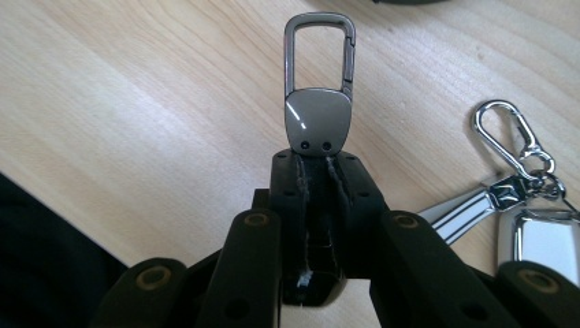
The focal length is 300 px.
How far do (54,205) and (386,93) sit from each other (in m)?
0.201

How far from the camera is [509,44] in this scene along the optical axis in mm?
148

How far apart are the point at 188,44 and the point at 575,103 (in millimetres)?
202

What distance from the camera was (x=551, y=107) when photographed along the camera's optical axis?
152mm

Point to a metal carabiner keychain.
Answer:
(318, 88)

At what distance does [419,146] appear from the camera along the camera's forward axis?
0.518 feet

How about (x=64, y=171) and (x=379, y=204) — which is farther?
(x=64, y=171)

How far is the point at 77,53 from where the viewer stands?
0.162 m

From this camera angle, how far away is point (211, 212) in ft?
0.557

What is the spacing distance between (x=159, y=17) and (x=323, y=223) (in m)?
0.141

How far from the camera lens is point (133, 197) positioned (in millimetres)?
171

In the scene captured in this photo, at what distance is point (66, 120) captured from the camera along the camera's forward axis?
167 mm

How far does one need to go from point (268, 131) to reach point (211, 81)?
41 mm

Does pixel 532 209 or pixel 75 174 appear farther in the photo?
pixel 75 174

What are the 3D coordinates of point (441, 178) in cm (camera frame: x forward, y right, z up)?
(16.0, 8.2, -0.8)

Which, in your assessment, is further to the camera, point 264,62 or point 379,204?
point 264,62

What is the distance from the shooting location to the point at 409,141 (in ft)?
0.518

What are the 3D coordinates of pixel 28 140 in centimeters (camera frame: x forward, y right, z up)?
(17.1, -15.1, 1.4)
